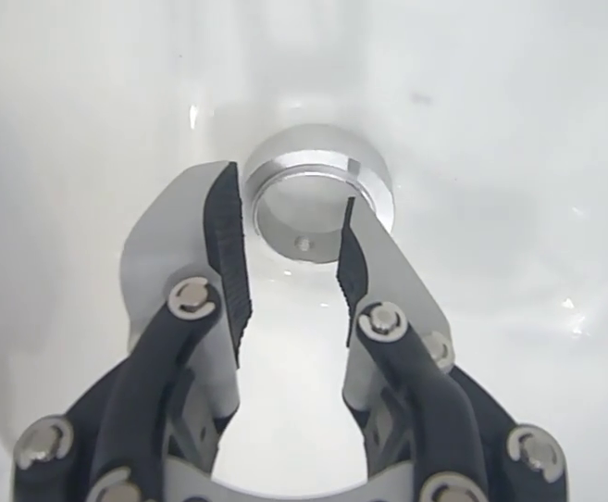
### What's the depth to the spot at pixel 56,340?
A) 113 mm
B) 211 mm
B) 211 mm

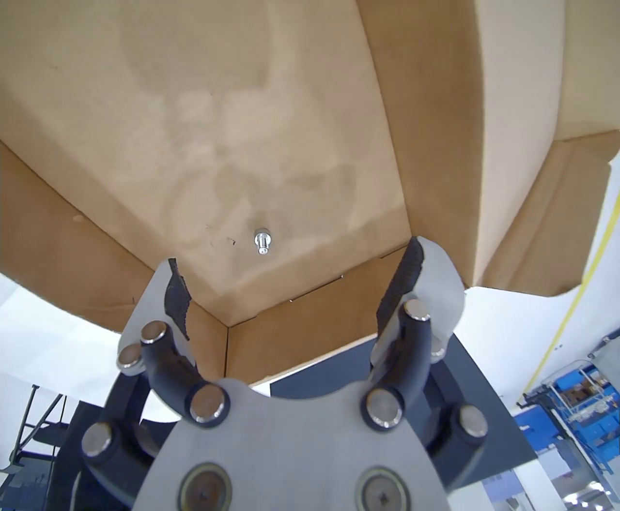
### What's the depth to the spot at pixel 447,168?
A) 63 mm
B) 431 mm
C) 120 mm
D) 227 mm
C) 120 mm

